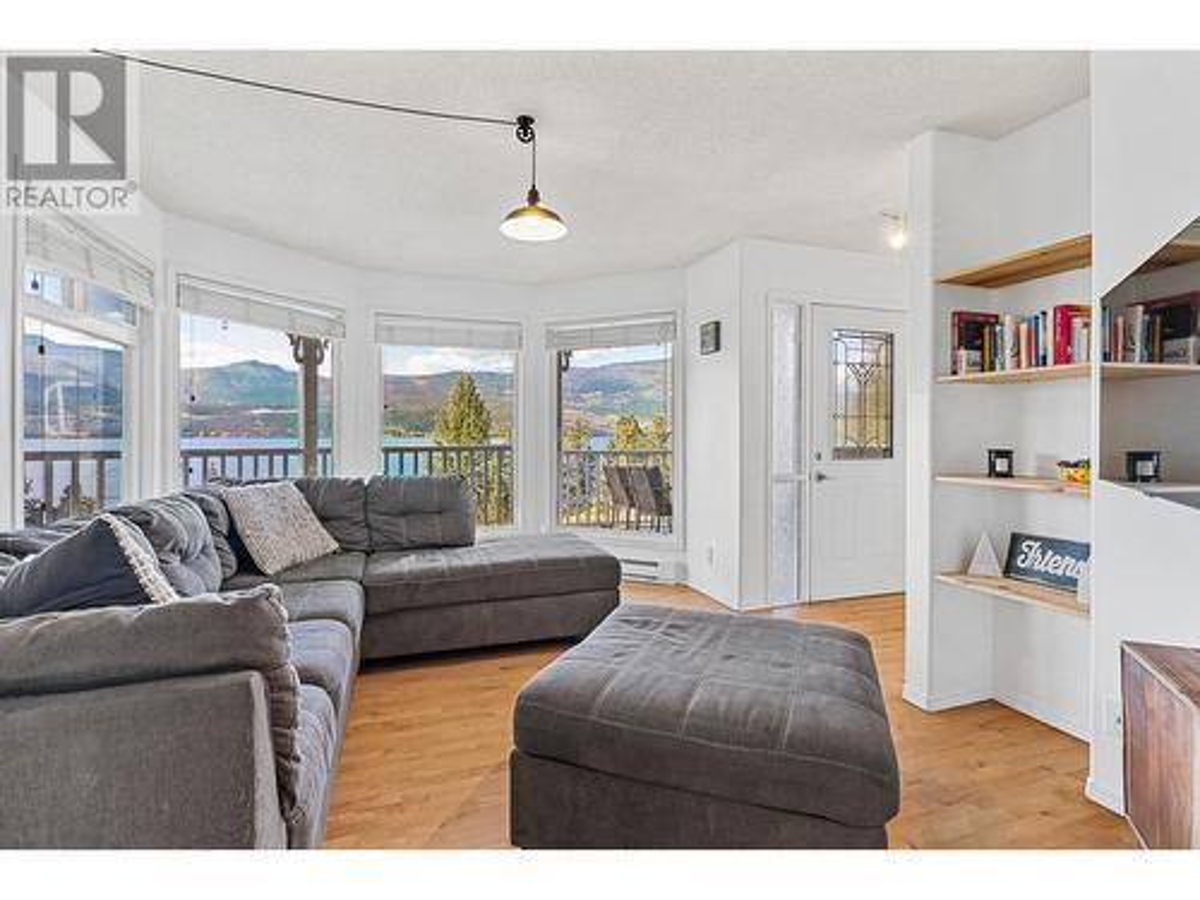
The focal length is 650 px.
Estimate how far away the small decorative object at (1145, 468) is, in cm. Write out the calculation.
Endpoints: (1125, 467), (1161, 467)
Real span: about 9.5 cm
Apparent span = 1161 - 1125 = 36 px
Distance = focal length * real span / apparent span = 650 * 9.5 / 36 = 171.5 cm
